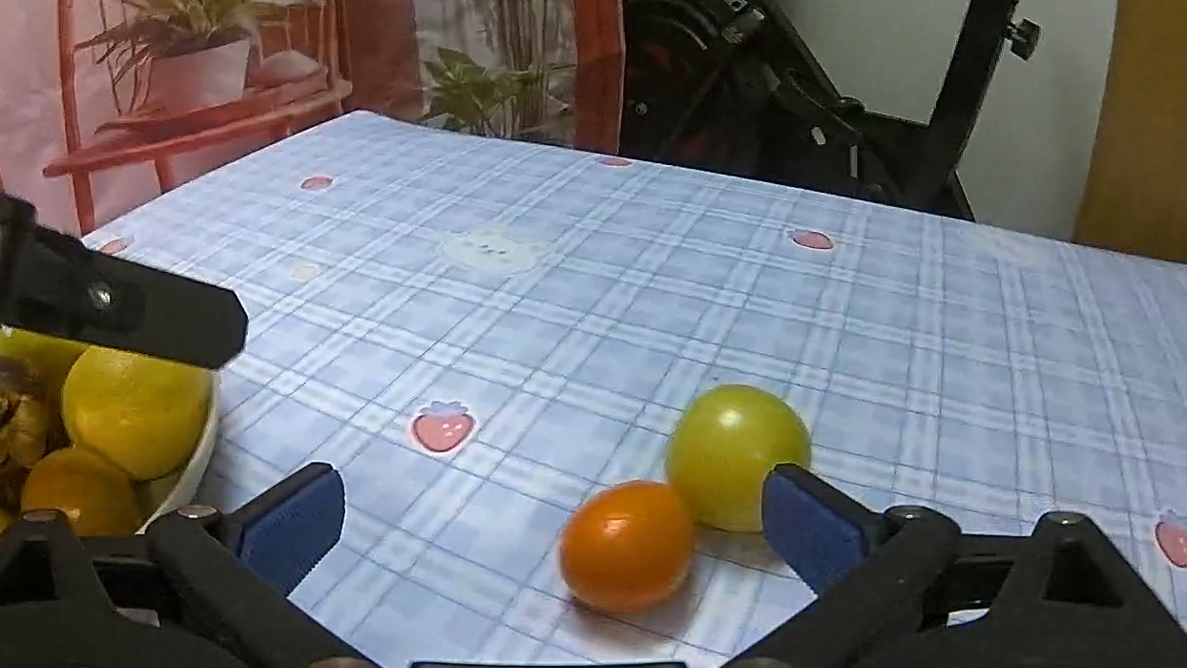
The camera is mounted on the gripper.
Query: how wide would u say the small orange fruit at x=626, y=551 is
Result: 0.038 m.
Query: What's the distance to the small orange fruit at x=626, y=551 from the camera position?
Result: 0.177 m.
